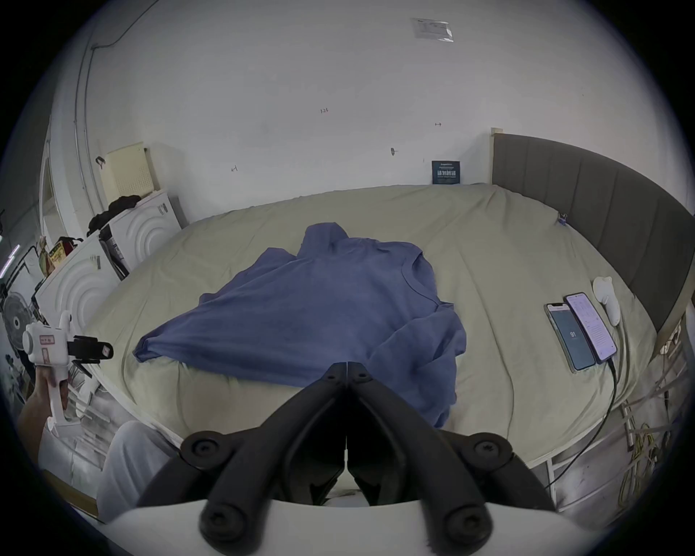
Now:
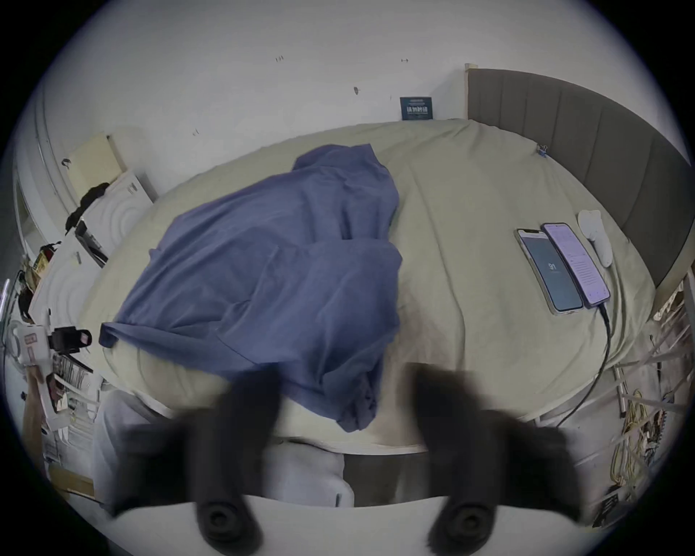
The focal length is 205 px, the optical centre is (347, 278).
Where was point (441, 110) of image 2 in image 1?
[468, 174]
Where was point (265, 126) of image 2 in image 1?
[304, 175]
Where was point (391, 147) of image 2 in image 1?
[436, 220]
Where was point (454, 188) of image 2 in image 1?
[495, 267]
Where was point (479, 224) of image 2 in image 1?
[518, 302]
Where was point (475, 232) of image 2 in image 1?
[515, 310]
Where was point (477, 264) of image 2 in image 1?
[519, 338]
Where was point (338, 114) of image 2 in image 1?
[374, 173]
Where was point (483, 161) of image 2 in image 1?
[514, 236]
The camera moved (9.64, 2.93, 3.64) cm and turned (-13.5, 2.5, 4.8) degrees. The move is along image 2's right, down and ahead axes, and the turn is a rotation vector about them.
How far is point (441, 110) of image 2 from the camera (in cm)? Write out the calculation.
Match in image 1: (468, 174)
Lens distortion: too large to triangulate
Depth ≈ 80.2 cm
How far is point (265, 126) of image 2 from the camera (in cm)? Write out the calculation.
Match in image 1: (304, 175)
Lens distortion: too large to triangulate
Depth ≈ 87.3 cm
